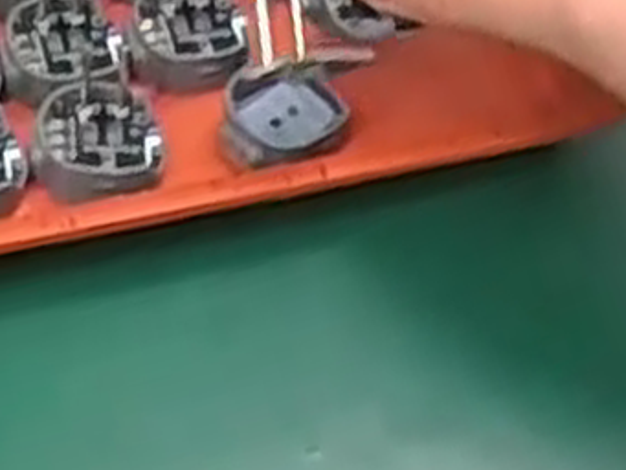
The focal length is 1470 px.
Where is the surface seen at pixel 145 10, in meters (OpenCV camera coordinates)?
(-0.039, -0.052, 0.337)

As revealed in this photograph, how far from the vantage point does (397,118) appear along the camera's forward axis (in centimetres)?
33.8

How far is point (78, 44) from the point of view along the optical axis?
1.079 feet

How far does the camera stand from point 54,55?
32.6 cm

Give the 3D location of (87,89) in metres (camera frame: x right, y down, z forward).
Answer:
(-0.049, -0.032, 0.318)

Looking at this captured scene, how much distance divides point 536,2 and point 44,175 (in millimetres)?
109

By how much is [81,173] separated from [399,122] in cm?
7.5

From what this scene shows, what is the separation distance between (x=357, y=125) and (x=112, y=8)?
62mm

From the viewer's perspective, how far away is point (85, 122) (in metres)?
0.32

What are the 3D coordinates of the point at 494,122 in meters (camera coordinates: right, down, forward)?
(0.040, -0.025, 0.331)

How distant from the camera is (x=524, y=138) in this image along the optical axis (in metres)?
0.33

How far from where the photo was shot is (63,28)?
0.33 metres

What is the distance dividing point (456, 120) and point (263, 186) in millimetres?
54

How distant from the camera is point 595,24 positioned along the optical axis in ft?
0.88

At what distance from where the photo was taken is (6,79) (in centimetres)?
32.1

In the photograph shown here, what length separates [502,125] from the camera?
0.33 meters
